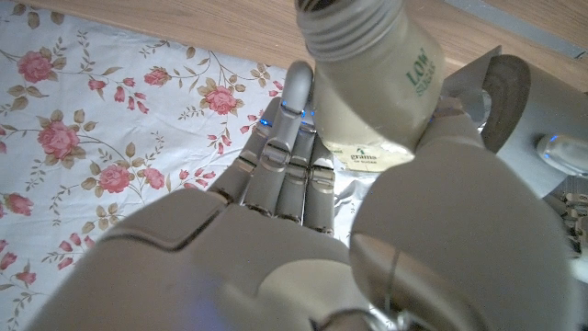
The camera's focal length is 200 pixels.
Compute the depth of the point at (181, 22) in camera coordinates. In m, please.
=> ~0.343 m
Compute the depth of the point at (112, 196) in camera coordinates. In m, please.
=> ~0.371 m
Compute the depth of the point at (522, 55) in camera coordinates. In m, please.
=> ~0.368 m
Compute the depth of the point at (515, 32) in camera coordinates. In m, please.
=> ~0.319 m
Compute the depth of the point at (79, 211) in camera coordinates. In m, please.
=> ~0.357 m
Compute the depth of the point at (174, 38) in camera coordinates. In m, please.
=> ~0.379 m
